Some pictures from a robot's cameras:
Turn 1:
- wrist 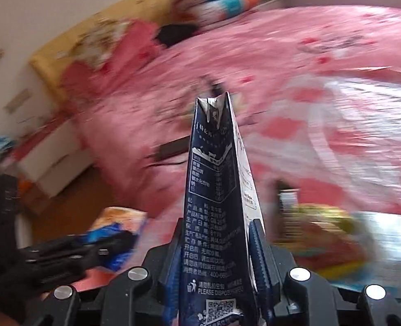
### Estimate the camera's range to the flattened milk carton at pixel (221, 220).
11 centimeters

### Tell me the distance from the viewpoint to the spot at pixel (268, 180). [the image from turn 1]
31 centimeters

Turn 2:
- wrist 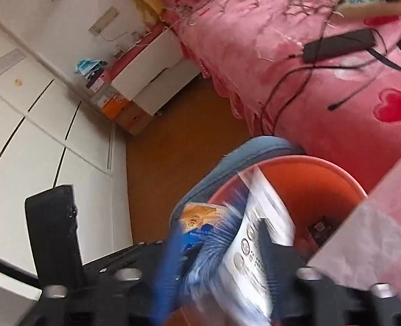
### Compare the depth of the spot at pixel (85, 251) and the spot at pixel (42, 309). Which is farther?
the spot at pixel (85, 251)

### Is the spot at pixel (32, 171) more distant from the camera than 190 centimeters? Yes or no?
no

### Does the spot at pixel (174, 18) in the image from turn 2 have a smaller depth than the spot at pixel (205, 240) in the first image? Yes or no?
no

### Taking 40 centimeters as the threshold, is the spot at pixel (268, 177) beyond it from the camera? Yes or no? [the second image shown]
no

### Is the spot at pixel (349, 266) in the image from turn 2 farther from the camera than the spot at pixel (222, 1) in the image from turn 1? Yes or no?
no

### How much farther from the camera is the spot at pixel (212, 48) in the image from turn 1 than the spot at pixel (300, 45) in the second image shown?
89 centimeters

